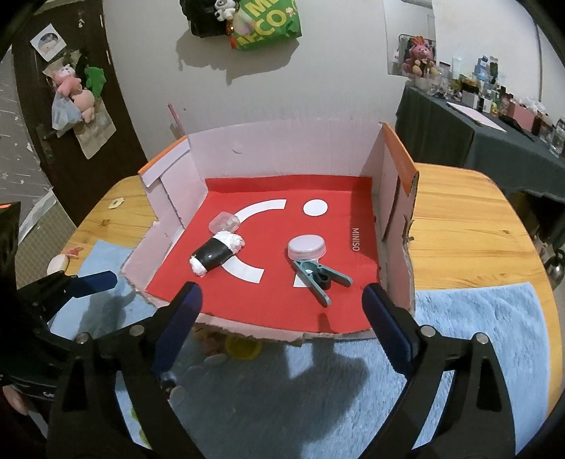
Which edge of the image, left or right, should be trimmed inward to remove the white lid while keeping the black-and-white roll? Return JSON.
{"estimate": "right"}

If you listed the objects in the order a Hebrew reader scans a line, which comes last, the black-and-white roll or the green clip? Return JSON.
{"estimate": "the black-and-white roll"}

If I add a logo on one half, which half keeps it off the part of the red-floored cardboard box at (397, 165), right or left? Return JSON.
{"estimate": "left"}

